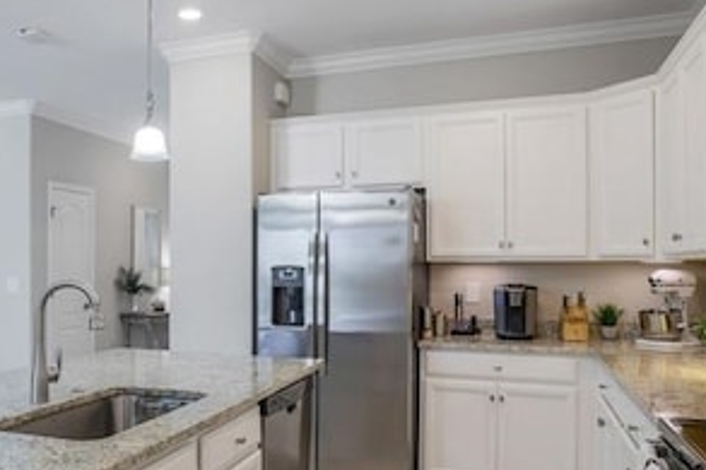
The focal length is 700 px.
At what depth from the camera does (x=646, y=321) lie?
4.13m

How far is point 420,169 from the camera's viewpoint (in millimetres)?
4274

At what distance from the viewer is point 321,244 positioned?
3918 millimetres

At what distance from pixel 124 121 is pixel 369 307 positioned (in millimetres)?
3965

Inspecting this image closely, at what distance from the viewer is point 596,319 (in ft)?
13.9

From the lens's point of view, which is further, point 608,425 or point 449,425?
point 449,425

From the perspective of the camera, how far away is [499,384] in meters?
3.87

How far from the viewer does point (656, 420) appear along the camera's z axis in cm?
207

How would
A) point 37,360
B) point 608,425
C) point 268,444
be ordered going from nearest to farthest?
point 37,360 → point 268,444 → point 608,425

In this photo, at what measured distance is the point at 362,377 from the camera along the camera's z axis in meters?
3.86

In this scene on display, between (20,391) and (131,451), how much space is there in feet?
2.85

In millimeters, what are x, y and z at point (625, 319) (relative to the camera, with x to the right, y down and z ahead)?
(1491, 495, 4315)

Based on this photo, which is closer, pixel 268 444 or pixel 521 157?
pixel 268 444

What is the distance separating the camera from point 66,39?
13.7 ft

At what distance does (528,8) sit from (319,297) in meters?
1.91

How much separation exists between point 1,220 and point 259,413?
4.51 metres

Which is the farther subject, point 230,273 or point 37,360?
point 230,273

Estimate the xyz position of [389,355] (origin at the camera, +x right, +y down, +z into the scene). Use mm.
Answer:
(168, 657, 3836)

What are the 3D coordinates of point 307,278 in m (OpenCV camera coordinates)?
(-0.28, 0.25, 3.93)

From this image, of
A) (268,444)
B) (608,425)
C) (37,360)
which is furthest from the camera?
(608,425)

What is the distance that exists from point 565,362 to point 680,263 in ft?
3.00

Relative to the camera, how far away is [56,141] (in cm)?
611

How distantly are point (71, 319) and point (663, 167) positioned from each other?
504 centimetres
